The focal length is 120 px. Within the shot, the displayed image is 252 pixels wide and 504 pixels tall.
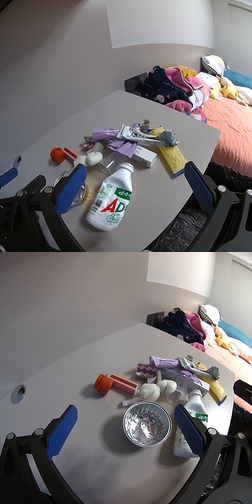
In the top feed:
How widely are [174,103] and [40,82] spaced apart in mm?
542

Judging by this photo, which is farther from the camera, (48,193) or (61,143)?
(61,143)

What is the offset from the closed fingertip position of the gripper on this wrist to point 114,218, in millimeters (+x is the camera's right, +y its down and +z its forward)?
(-33, 112, 25)

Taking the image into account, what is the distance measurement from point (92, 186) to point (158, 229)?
168mm

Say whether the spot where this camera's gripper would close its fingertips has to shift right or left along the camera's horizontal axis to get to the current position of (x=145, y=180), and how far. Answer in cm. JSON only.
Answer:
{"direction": "right", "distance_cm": 3.0}

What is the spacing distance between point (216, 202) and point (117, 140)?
0.25 m

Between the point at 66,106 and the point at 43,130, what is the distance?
0.465 feet

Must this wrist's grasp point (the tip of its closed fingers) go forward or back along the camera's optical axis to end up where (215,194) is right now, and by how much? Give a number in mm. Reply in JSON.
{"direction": "back", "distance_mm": 74}

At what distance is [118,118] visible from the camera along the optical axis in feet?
1.35

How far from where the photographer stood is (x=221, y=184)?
287 mm

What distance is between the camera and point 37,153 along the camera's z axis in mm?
336

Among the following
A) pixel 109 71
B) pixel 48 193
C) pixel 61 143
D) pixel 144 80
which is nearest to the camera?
pixel 48 193

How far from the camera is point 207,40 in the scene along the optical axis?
3.949 ft

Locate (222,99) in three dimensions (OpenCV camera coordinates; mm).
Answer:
(996, -295, 915)

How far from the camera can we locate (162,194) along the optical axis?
20.2 cm

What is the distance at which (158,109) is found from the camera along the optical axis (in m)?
0.41

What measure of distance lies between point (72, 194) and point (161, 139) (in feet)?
0.77

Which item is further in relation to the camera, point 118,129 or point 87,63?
point 87,63

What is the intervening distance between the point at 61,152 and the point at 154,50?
73.0 centimetres

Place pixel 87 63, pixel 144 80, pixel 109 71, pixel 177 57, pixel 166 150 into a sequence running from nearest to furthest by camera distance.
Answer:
pixel 166 150 < pixel 87 63 < pixel 109 71 < pixel 144 80 < pixel 177 57

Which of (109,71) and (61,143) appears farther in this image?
(109,71)

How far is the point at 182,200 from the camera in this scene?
0.593ft

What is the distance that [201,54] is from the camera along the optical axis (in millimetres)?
1181

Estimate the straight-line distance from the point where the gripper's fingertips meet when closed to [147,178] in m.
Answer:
0.13

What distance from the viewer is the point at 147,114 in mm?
404

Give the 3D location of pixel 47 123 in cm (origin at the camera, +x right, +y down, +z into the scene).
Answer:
(-31.7, -1.4, 40.8)

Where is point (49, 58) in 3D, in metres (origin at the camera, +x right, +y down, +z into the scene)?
(-0.276, -0.236, 0.304)
